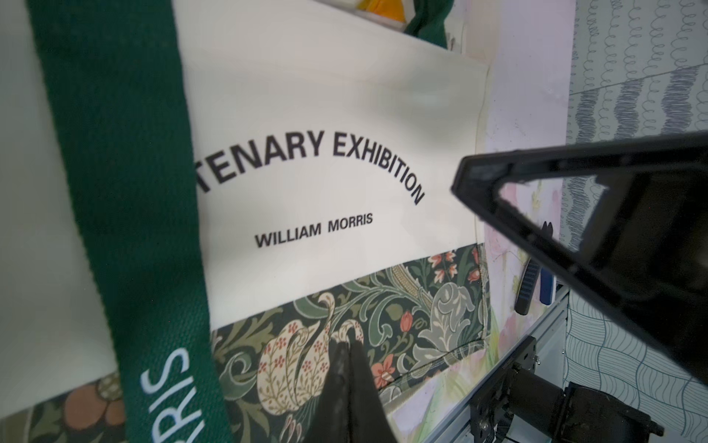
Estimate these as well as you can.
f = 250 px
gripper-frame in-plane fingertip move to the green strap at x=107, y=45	Left: 8.0 cm, then up: 9.8 cm.
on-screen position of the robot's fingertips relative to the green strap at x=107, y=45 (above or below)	Below.
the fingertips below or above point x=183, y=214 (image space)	Below.
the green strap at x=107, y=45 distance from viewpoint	8.2 cm.
